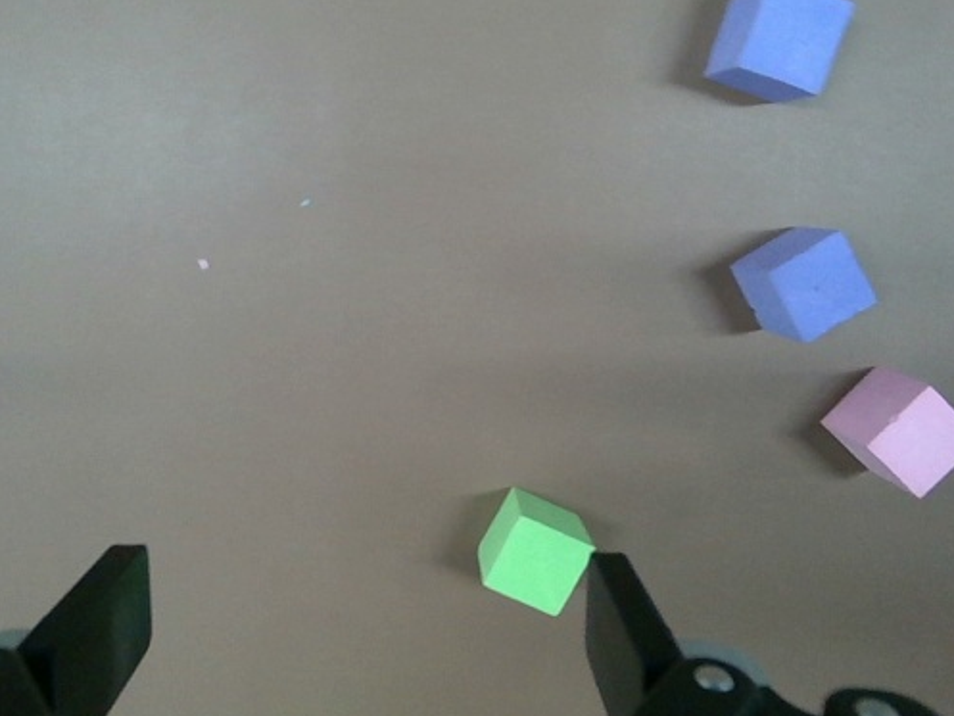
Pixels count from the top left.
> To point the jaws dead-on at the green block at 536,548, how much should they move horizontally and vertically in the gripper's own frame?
It's 0.096 m right and 0.143 m down.
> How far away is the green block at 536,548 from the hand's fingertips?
About 0.400 m from the green block at 536,548.
